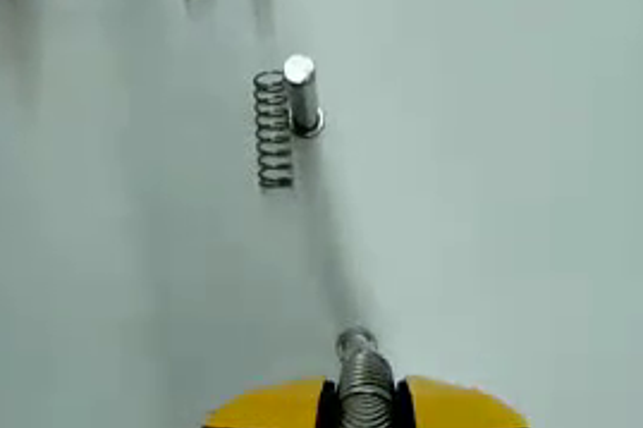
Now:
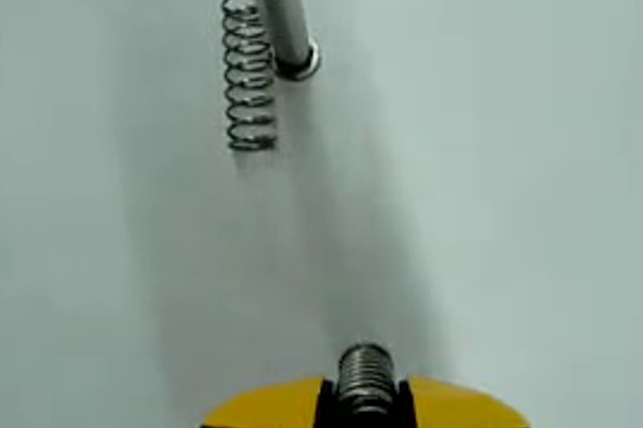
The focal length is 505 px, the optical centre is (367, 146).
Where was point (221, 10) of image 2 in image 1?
[252, 84]
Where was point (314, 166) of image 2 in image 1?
[322, 200]
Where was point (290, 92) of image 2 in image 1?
[303, 146]
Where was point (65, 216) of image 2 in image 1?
[123, 234]
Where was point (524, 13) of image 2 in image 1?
[480, 90]
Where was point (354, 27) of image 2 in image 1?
[352, 100]
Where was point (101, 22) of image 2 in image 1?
[153, 83]
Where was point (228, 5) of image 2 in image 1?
[259, 81]
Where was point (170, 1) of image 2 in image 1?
[210, 70]
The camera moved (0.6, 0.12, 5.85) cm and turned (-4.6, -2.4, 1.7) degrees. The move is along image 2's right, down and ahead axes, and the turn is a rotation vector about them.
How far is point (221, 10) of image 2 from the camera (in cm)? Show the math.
Same point in image 1: (252, 84)
Lens distortion: too large to triangulate
Estimated depth ≈ 16.8 cm
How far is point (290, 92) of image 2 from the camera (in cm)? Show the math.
Same point in image 1: (303, 146)
Lens distortion: small
With the camera's turn undone = (303, 146) rotated by (4.6, 2.4, -1.7) degrees = (324, 107)
Disparity in x = 324 - 290 = 34 px
Pixels from centre = 324 - 367 = -43 px
Depth = (focal length × move right - pixels from centre × move ahead) / disparity = (505 × 0.6 - (-43) × 5.85) / 34 = (303 - (-251.55)) / 34 = 554.55 / 34 = 16.3 cm
